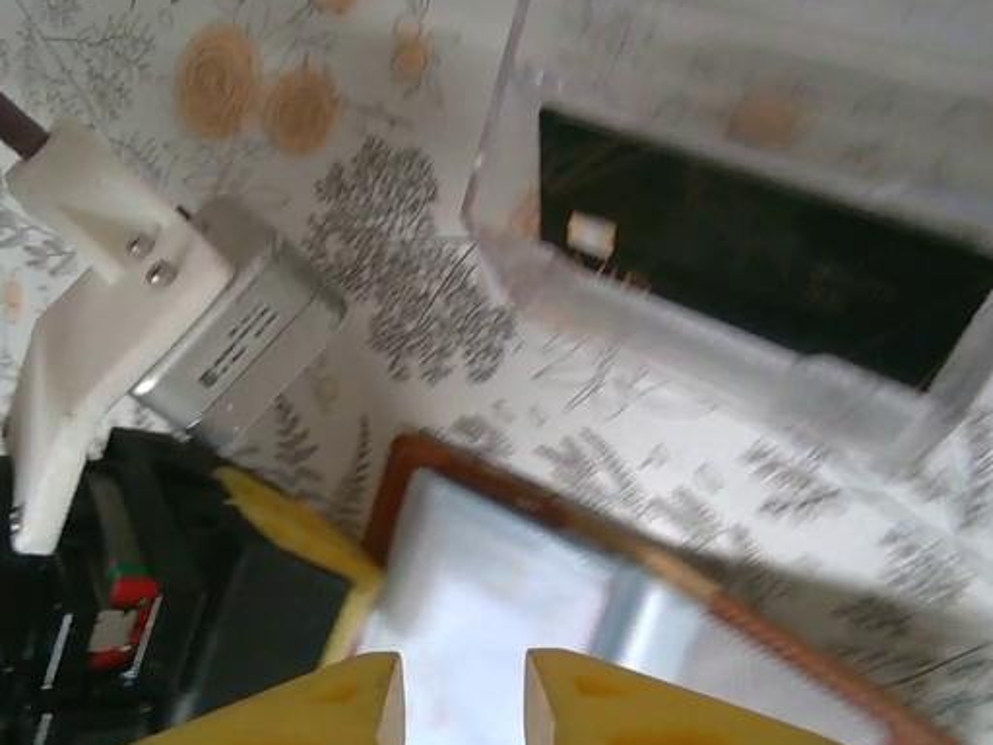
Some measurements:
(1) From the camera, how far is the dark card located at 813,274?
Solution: 140 millimetres
